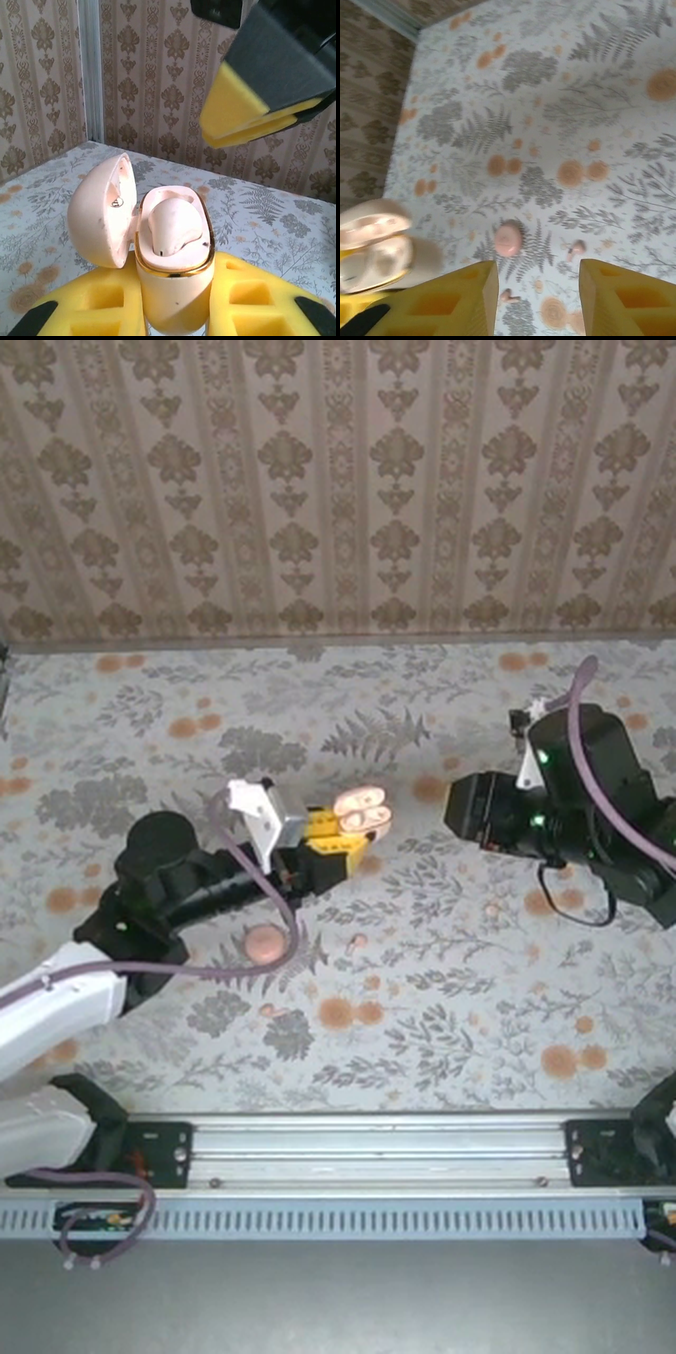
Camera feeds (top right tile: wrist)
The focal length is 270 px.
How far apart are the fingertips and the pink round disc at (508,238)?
0.332m.

